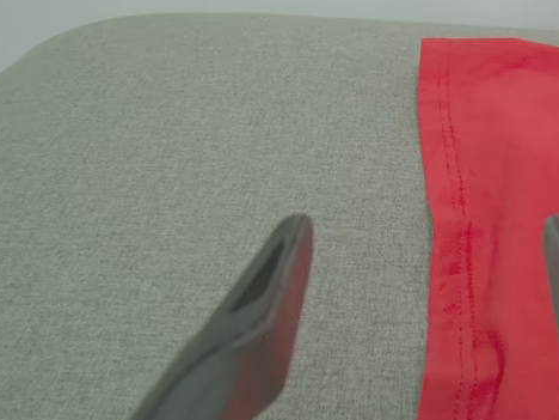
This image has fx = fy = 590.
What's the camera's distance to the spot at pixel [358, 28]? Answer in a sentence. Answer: Relative to the camera, the spot at pixel [358, 28] sits at a depth of 41.0 centimeters.
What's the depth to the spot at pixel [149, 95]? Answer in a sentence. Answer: The spot at pixel [149, 95] has a depth from the camera of 36.2 centimeters.
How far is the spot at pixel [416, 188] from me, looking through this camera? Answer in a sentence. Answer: From the viewpoint of this photo, the spot at pixel [416, 188] is 26.3 centimeters away.
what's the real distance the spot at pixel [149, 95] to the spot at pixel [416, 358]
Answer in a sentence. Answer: The actual distance between the spot at pixel [149, 95] and the spot at pixel [416, 358] is close to 23.3 centimeters.
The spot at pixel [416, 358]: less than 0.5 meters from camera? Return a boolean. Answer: true
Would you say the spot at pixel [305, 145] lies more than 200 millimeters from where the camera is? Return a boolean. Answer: true
